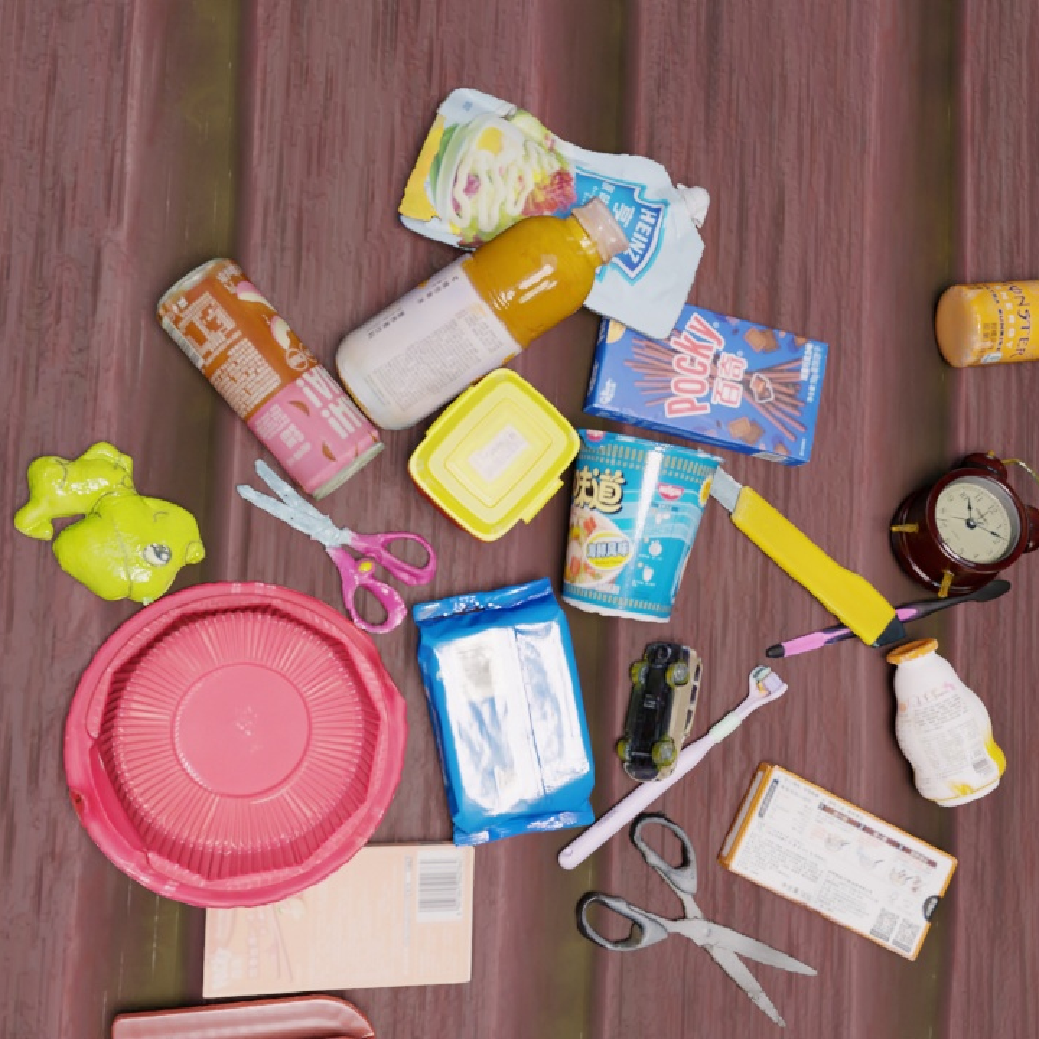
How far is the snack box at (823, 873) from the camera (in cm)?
89.1
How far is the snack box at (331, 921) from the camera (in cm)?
79.7
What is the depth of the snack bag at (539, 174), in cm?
85.1
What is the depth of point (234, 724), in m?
0.724
